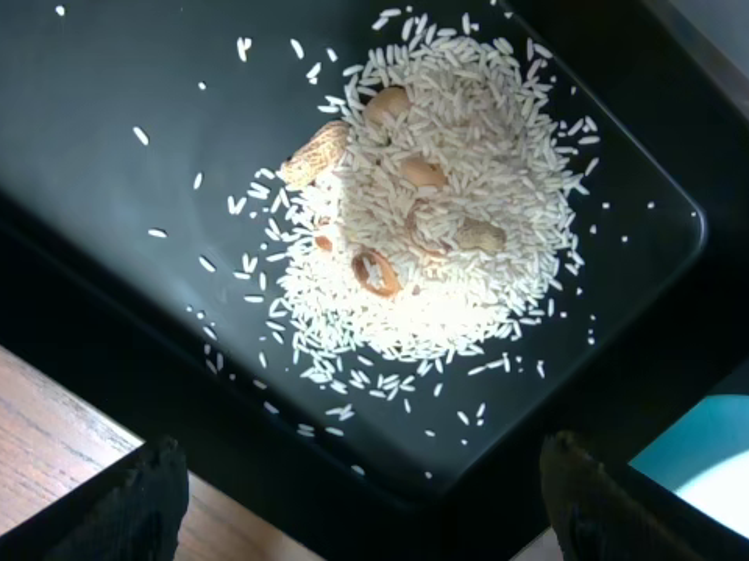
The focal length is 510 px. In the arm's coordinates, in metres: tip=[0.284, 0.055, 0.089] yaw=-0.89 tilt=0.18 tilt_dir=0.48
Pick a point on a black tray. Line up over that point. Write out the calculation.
Black tray: pixel (30, 88)
Where the gripper would land: (349, 302)
Error right in the picture ≈ -0.106 m
Error up in the picture ≈ 0.073 m
Picture right, in the arm's axes = (cos(yaw), sin(yaw)) = (cos(-0.89), sin(-0.89)) = (0.629, -0.777)
Picture up, in the arm's axes = (-sin(yaw), cos(yaw)) = (0.777, 0.629)
Move = error right × picture right + error up × picture up = -0.106 × (0.629, -0.777) + 0.073 × (0.777, 0.629) = (-0.010, 0.128) m
New position = tip + move = (0.284, 0.055) + (-0.010, 0.128) = (0.274, 0.183) m
Length of the move = √((-0.010)² + 0.128²) = 0.128 m
Already lined up (within 0.02 m)? 0.128 ≥ 0.02, so no
